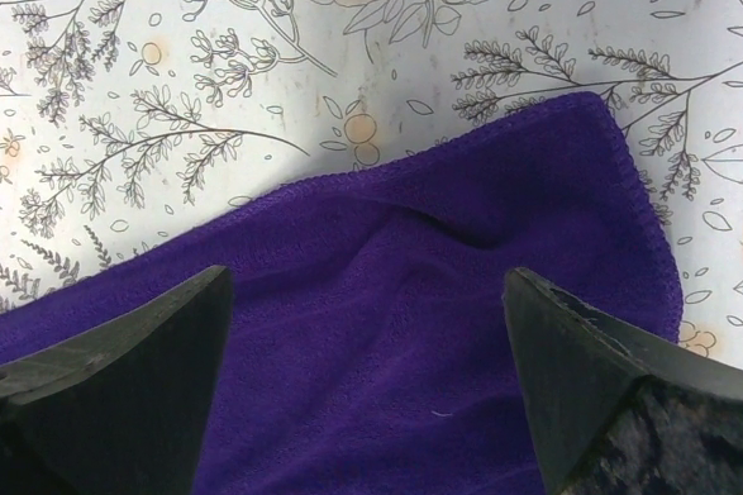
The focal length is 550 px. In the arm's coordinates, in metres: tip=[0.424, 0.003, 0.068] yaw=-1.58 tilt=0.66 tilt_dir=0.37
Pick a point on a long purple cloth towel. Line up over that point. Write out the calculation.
Long purple cloth towel: pixel (370, 410)
Where the gripper would land: (414, 212)
Offset right in the picture ≈ -0.017 m
Offset up in the picture ≈ -0.089 m
Picture right, in the arm's axes = (cos(yaw), sin(yaw)) = (cos(-1.58), sin(-1.58)) = (-0.009, -1.000)
Picture up, in the arm's axes = (-sin(yaw), cos(yaw)) = (1.000, -0.009)
Move = offset right × picture right + offset up × picture up = -0.017 × (-0.009, -1.000) + (-0.089) × (1.000, -0.009) = (-0.089, 0.018) m
Goal = tip + move = (0.424, 0.003) + (-0.089, 0.018) = (0.335, 0.021) m
Distance to move = √((-0.089)² + 0.018²) = 0.091 m
Lined up before moving (within 0.02 m)? 0.091 ≥ 0.02, so no
